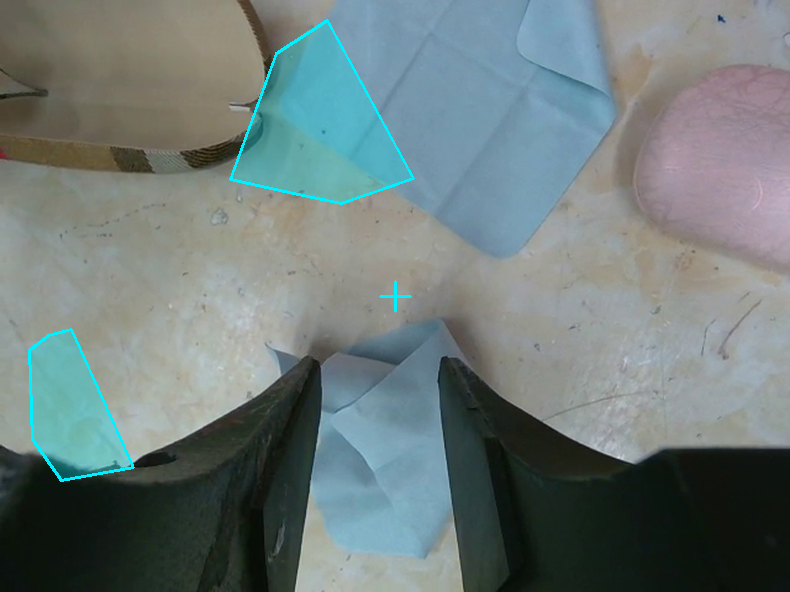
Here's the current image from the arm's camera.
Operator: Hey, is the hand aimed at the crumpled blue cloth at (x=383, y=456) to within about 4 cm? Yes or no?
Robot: No.
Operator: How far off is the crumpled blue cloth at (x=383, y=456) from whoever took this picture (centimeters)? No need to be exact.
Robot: 21 cm.
